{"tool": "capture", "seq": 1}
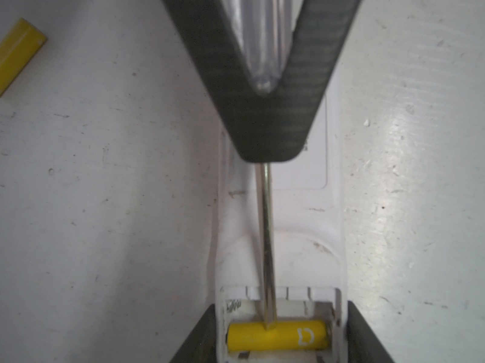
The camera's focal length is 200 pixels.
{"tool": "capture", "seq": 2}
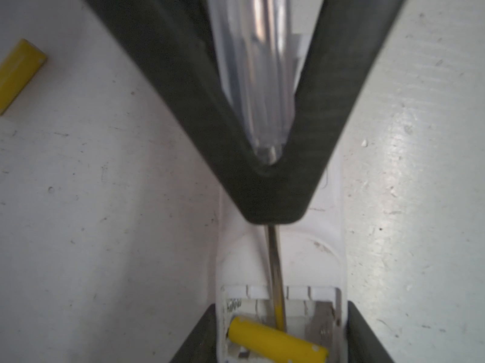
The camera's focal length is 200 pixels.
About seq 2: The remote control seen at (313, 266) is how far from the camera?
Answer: Maybe 3.0 inches.
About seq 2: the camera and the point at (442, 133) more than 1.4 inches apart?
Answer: Yes.
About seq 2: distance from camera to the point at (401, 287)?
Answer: 3.2 inches from the camera.
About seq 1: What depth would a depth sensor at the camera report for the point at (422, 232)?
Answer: Around 3.3 inches.
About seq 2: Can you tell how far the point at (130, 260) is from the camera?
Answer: Approximately 4.5 inches.
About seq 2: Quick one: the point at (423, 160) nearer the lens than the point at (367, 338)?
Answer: No.
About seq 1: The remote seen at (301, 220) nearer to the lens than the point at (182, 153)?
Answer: Yes.
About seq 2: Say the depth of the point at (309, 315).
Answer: I'd say 3.1 inches.
